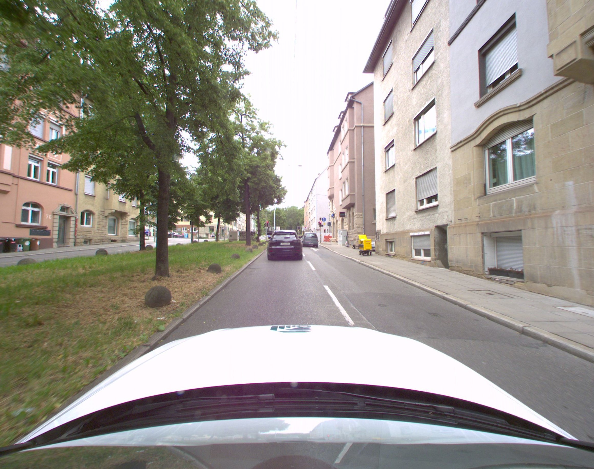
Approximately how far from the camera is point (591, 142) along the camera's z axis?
5.59 m

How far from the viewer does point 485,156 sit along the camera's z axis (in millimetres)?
8748

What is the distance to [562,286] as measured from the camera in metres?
6.10

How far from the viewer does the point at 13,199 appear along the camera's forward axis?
15993 mm

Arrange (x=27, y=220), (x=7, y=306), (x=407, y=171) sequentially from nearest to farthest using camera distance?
(x=7, y=306) → (x=407, y=171) → (x=27, y=220)

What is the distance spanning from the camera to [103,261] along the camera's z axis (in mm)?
9195

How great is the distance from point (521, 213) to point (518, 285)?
201 cm

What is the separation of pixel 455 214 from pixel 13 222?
26.0 metres

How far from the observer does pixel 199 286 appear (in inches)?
249

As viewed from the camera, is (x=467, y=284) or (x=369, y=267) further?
(x=369, y=267)

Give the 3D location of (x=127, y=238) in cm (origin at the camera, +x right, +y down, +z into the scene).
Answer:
(-1952, 42, 2797)

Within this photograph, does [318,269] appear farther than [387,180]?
No

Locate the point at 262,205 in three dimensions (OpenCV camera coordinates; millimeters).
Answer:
(-3865, -3237, 27506)

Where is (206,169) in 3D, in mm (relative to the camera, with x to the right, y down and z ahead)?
(-3258, -2296, 8810)

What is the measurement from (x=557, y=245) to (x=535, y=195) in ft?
4.57

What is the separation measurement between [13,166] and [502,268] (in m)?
27.0

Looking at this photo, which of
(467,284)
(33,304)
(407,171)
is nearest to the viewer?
(33,304)

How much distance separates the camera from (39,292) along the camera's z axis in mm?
4682

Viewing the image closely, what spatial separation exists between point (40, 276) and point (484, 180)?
45.0ft

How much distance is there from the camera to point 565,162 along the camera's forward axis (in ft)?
20.0

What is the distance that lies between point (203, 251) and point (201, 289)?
28.8 feet

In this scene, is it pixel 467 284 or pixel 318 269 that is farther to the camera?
pixel 318 269

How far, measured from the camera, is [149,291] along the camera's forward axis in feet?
15.8
